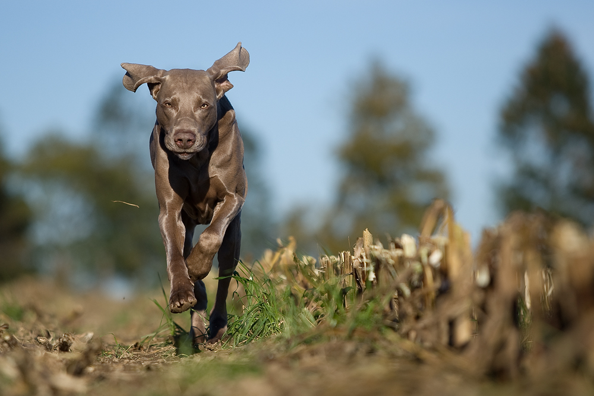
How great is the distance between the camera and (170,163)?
4980 mm

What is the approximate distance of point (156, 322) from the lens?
8.95 metres

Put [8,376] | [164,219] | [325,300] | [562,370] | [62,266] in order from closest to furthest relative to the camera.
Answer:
[562,370], [8,376], [325,300], [164,219], [62,266]

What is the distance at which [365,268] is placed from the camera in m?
3.54

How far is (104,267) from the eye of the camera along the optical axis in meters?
42.0

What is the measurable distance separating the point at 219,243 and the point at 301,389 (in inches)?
107

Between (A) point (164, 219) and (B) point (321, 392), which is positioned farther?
(A) point (164, 219)

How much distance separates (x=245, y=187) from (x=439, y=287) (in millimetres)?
2965

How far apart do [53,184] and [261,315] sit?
138 ft

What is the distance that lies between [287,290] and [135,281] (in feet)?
130

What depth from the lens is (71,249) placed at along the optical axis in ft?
135

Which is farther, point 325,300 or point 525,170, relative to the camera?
point 525,170

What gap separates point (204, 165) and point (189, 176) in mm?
158

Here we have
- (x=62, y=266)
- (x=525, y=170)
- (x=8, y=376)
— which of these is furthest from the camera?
(x=62, y=266)

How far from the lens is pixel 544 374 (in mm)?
2004

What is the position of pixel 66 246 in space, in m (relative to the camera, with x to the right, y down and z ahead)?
(-15.98, 3.34, 40.97)

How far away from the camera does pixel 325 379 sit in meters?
2.26

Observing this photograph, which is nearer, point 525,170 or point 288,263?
point 288,263

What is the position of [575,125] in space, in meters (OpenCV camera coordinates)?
(14.98, -3.89, 31.70)

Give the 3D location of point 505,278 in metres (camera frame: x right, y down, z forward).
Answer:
(0.81, 0.31, 2.30)

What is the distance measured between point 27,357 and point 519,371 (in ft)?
6.88

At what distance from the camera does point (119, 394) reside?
2438 mm

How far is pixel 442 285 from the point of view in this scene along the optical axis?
9.01 feet
